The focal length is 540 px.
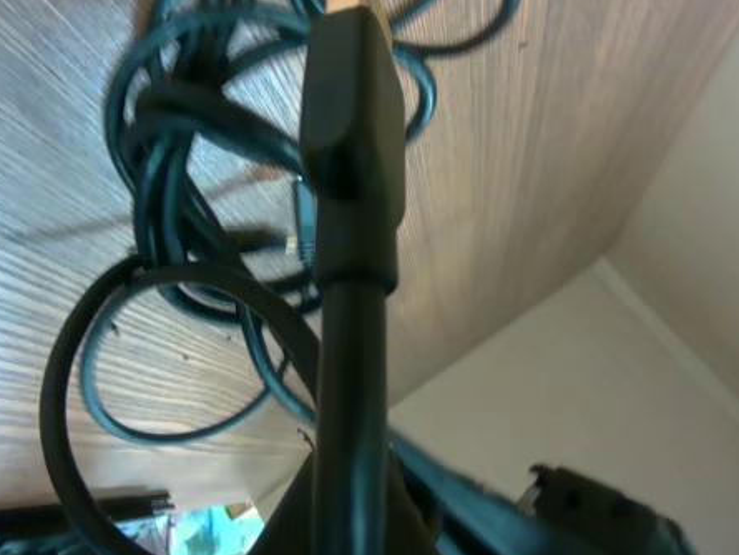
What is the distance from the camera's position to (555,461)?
2.980 ft

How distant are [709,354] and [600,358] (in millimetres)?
164

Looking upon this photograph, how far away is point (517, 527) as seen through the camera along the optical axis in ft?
0.481

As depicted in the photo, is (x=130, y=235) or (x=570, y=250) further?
(x=570, y=250)

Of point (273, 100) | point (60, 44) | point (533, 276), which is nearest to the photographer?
point (60, 44)

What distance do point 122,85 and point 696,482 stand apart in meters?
0.992

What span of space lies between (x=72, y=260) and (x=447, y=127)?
227 mm

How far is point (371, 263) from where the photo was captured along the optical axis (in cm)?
6.6

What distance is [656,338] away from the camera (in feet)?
3.098

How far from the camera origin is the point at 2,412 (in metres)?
0.302

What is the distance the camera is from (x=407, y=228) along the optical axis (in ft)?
1.393

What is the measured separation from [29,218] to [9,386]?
0.129m

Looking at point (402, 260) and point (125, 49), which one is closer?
point (125, 49)

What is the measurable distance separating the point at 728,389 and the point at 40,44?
41.05 inches

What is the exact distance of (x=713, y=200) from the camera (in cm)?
66.3

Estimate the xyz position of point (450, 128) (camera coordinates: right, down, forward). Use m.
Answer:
(0.051, -0.094, 0.344)

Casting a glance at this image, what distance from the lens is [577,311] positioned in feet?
3.229

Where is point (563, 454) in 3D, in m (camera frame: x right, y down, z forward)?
(0.327, 0.298, 0.910)

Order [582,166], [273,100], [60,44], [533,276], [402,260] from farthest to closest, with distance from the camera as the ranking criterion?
1. [533,276]
2. [582,166]
3. [402,260]
4. [273,100]
5. [60,44]

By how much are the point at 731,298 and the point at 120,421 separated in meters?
0.773

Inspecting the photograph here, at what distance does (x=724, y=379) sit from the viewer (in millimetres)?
890

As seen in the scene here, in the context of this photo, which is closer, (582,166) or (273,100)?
(273,100)

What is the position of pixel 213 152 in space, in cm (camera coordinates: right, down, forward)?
(-7.1, -5.7, 24.2)
